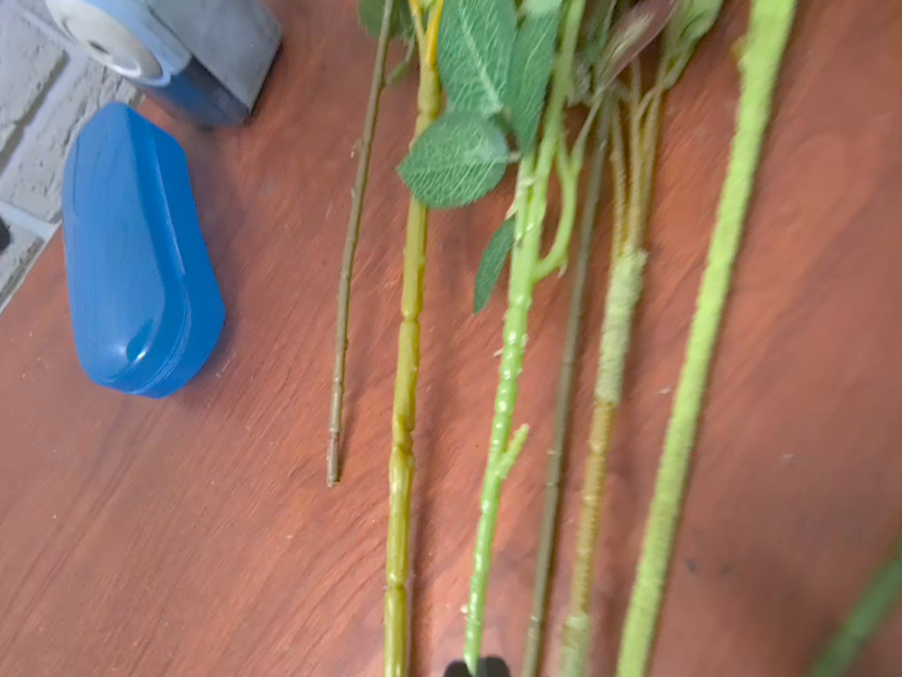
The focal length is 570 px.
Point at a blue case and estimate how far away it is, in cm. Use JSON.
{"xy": [137, 249], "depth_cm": 24.7}
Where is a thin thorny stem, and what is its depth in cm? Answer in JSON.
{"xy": [500, 416], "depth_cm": 16.7}
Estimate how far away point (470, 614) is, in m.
0.163
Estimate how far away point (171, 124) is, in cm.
33.5
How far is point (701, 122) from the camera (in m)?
0.186
